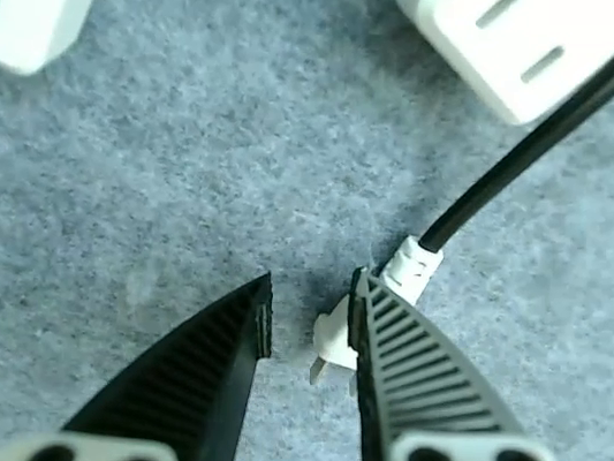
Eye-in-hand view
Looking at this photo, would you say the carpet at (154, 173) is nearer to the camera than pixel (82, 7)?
no
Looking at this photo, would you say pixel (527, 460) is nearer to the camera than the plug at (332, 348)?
yes
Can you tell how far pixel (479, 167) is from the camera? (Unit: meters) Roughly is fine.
around 0.11 meters
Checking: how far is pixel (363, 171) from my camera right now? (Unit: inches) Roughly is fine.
around 4 inches
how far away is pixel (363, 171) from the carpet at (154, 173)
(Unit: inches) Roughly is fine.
around 2 inches
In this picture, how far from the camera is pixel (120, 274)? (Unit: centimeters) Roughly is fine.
around 13 centimeters
